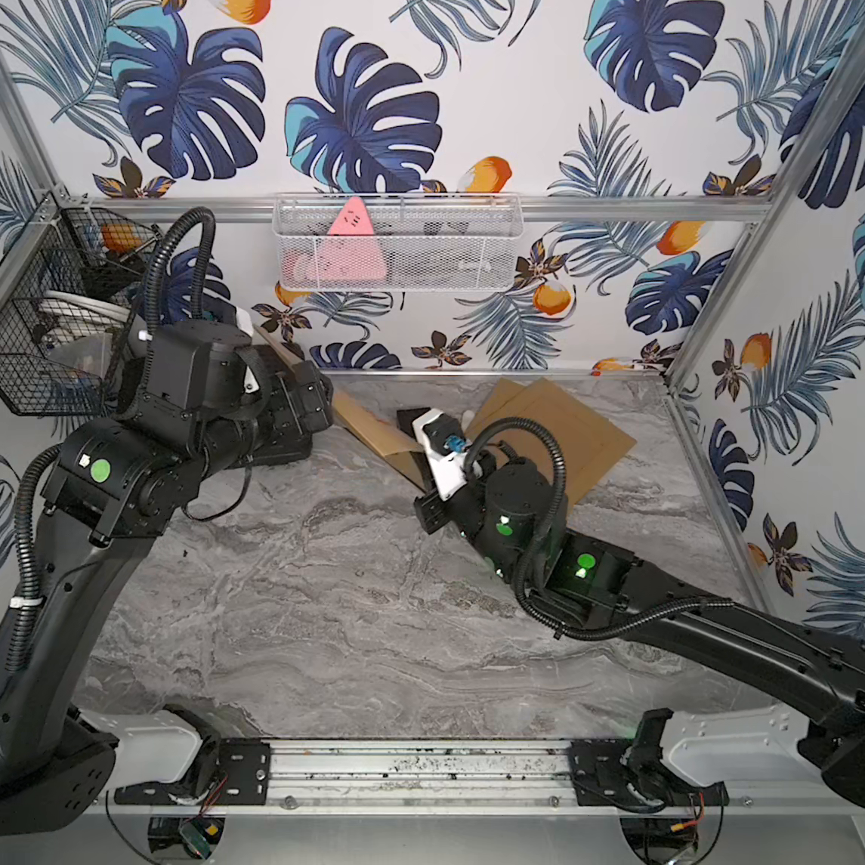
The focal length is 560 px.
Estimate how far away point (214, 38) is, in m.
0.774
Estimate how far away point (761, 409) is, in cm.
100.0
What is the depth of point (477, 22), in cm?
75.5
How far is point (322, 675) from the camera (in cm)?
85.0
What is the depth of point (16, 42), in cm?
77.6
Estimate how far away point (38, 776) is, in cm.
38.8
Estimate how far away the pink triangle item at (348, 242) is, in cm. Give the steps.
Opposite edges: (348, 203), (348, 280)
Physical size ≈ 12.0 cm
Size in pixels = 280 - 203 = 77 px
Distance from the camera = focal length × physical size / size in pixels = 560 × 12.0 / 77 = 87.3 cm
